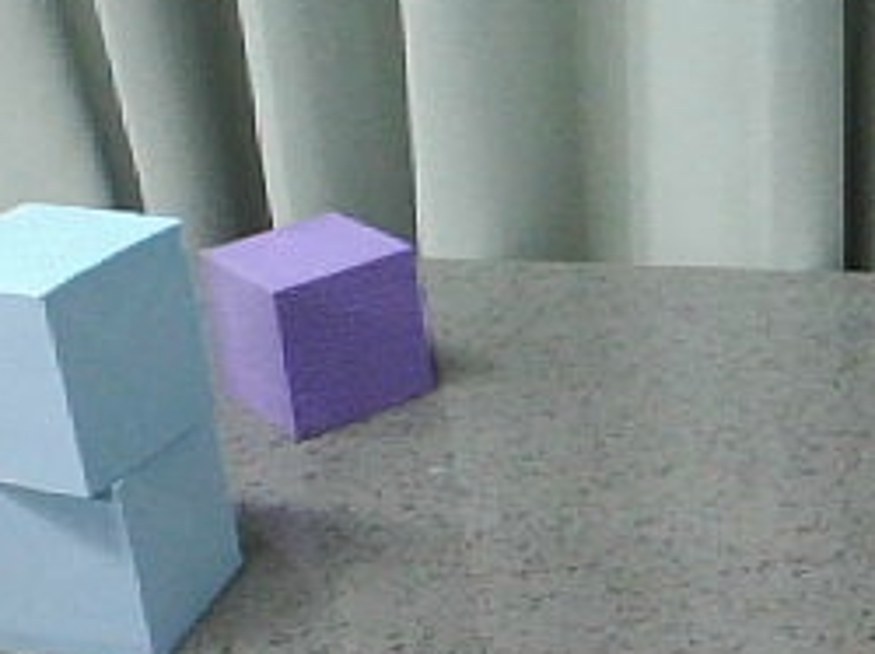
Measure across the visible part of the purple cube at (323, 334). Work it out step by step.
Physical size ≈ 8.0 cm
Opposite edges: (292, 223), (349, 422)
Size in the image = √((349 - 292)² + (422 - 223)²) = 207 px
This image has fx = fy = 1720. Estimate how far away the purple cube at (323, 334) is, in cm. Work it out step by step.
Distance = focal length · physical size / size in the image = 1720 · 8.0 / 207 = 66.5 cm
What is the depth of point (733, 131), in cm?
72.8
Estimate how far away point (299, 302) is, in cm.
61.2
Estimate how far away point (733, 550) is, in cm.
53.5
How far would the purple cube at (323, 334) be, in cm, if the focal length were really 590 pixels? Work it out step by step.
Distance = focal length · physical size / size in the image = 590 · 8.0 / 207 = 22.8 cm
